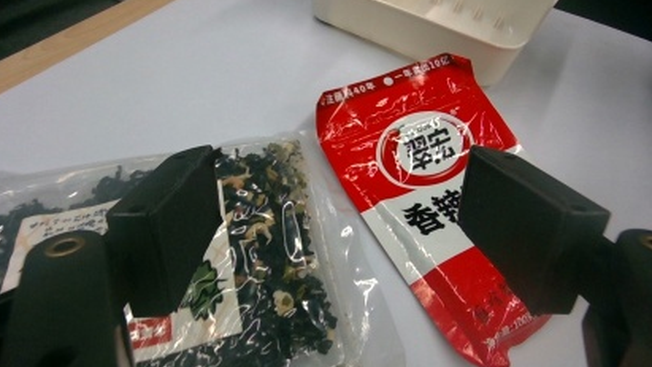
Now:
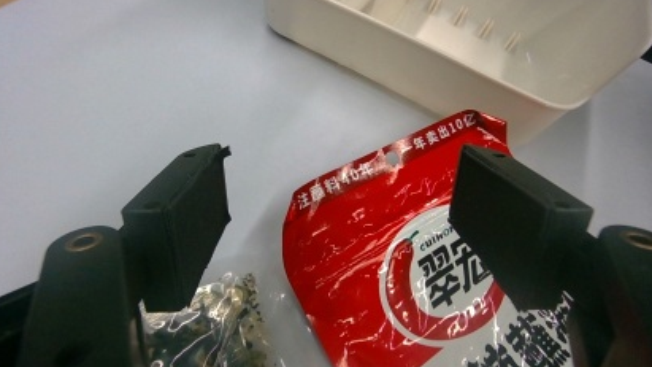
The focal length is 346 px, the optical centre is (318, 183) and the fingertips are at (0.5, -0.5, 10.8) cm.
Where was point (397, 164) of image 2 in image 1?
[391, 85]
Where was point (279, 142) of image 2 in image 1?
[319, 82]
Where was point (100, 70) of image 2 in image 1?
[209, 43]
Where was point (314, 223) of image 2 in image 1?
[336, 113]
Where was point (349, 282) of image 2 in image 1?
[357, 149]
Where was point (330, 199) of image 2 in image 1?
[346, 101]
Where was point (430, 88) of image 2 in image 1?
[423, 46]
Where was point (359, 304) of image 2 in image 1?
[363, 163]
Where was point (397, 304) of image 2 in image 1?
[388, 165]
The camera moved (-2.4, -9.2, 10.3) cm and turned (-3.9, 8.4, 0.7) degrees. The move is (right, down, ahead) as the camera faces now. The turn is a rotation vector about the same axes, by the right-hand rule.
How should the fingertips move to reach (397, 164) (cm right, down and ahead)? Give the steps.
Same point in image 1: (391, 85)
Lens distortion: small
Corrected for the turn = (391, 85) rotated by (3.9, -8.4, -0.7) degrees = (339, 61)
Disparity in y = 61 − 164 = -103 px
Pixels from centre = 61 − 183 = -122 px
Depth = (focal length × move down − pixels from centre × move ahead) ÷ disparity = (346 × (-9.2) − (-122) × 10.3) ÷ (-103) = (-3183.2 − (-1256.6)) ÷ (-103) = -1926.6 ÷ (-103) = 18.7 cm
Right of the camera = (x − centre x) × depth ÷ focal length = (397 − 318) × 18.7 ÷ 346 = 4.3 cm
Down from the camera = (y − centre y) × depth ÷ focal length = (164 − 183) × 18.7 ÷ 346 = -1.0 cm
Offset = (right, down, depth) − fingertips = (4.3, -1.0, 18.7) − (0.5, -0.5, 10.8) = (3.8, -0.5, 7.9) cm
Between the fingers? no
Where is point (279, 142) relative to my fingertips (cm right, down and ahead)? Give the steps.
Same point in image 1: (319, 82)
Lens distortion: small
Corrected for the turn = (319, 82) rotated by (3.9, -8.4, -0.7) degrees = (266, 55)
Disparity in y = 55 − 142 = -87 px
Pixels from centre = 55 − 183 = -128 px
Depth = (focal length × move down − pixels from centre × move ahead) ÷ disparity = (346 × (-9.2) − (-128) × 10.3) ÷ (-87) = (-3183.2 − (-1318.4)) ÷ (-87) = -1864.8 ÷ (-87) = 21.4 cm
Right of the camera = (x − centre x) × depth ÷ focal length = (279 − 318) × 21.4 ÷ 346 = -2.4 cm
Down from the camera = (y − centre y) × depth ÷ focal length = (142 − 183) × 21.4 ÷ 346 = -2.5 cm
Offset = (right, down, depth) − fingertips = (-2.4, -2.5, 21.4) − (0.5, -0.5, 10.8) = (-2.9, -2.0, 10.6) cm
Between the fingers? no
